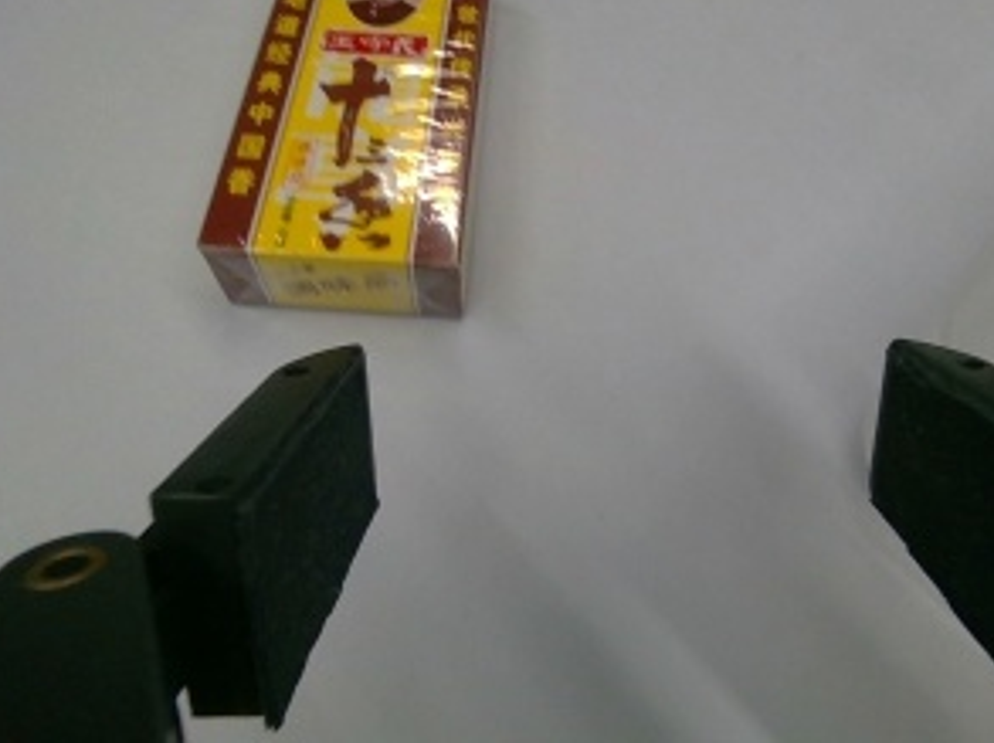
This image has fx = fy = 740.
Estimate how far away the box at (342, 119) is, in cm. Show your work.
Actual size ≈ 5.8 cm
Edges: (239, 111), (472, 130)
Size in the image = √((472 - 239)² + (130 - 111)²) = 234 px
Distance = focal length × actual size / size in the image = 740 × 5.8 / 234 = 18.3 cm
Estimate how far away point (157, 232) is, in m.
0.19
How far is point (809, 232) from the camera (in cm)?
21.0
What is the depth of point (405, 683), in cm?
14.8
